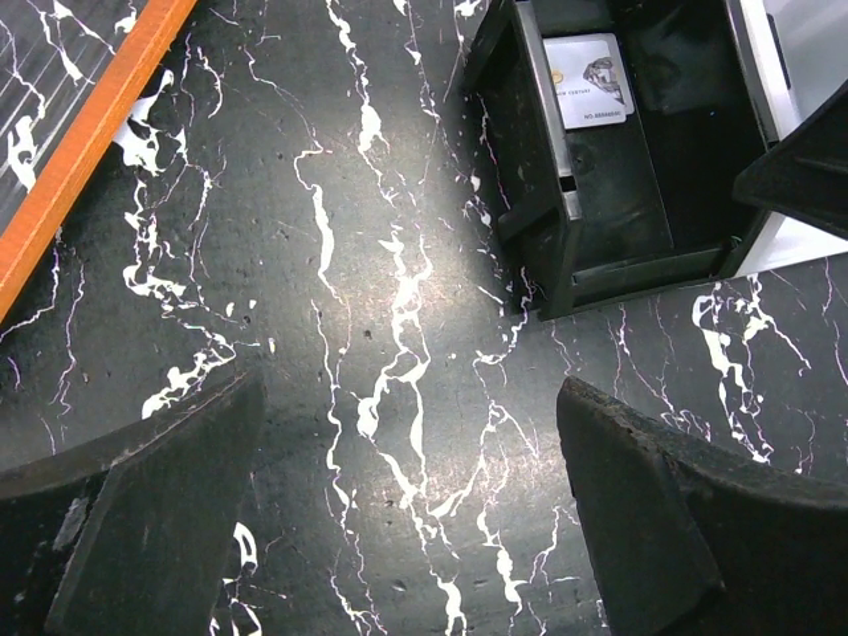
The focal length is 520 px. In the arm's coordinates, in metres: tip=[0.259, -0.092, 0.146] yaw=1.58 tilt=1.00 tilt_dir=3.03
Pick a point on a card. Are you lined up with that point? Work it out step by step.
Card: pixel (587, 66)
Where the gripper would land, going straight down: (364, 385)
Gap right in the picture ≈ 0.131 m
Gap up in the picture ≈ 0.195 m
Picture right, in the arm's axes = (cos(yaw), sin(yaw)) = (cos(1.58), sin(1.58)) = (-0.009, 1.000)
Picture up, in the arm's axes = (-sin(yaw), cos(yaw)) = (-1.000, -0.009)
Move = gap right · picture right + gap up · picture up = 0.131 · (-0.009, 1.000) + 0.195 · (-1.000, -0.009) = (-0.196, 0.129) m
New position = tip + move = (0.259, -0.092) + (-0.196, 0.129) = (0.063, 0.037) m
Distance to move = √((-0.196)² + 0.129²) = 0.235 m
Lined up (within 0.02 m)? 0.235 ≥ 0.02, so no
